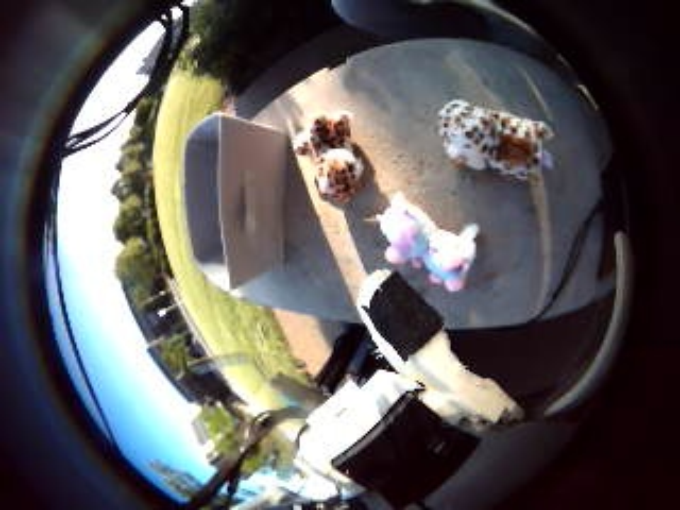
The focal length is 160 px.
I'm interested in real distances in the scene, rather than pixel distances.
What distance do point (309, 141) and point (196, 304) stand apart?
5.269m

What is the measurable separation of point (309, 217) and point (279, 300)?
325 mm

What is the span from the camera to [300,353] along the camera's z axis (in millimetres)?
1669

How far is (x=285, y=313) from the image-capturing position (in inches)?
58.20

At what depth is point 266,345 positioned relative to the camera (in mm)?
2023

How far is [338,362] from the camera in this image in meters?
0.379

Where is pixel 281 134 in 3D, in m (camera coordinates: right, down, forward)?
(-0.122, -0.247, 0.285)

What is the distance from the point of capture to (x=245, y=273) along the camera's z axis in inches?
12.19

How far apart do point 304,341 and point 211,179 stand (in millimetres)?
1610

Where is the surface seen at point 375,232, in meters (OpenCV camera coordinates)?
(0.065, -0.033, 0.288)

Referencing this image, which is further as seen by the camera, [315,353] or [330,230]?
[315,353]

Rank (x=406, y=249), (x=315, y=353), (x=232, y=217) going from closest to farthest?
1. (x=406, y=249)
2. (x=232, y=217)
3. (x=315, y=353)

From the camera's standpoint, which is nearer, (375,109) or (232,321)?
(375,109)

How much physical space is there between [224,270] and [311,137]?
37.5cm

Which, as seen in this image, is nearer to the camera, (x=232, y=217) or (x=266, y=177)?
(x=232, y=217)

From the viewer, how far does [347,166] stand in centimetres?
21.3

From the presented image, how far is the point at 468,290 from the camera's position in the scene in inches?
9.51

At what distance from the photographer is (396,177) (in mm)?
239

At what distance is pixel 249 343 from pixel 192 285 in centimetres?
258.3

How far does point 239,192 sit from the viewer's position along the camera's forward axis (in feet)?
0.800

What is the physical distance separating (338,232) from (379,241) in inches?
3.23

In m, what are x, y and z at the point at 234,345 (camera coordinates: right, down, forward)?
(-2.527, 2.284, 3.124)

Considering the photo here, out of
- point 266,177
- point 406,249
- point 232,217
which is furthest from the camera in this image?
point 266,177
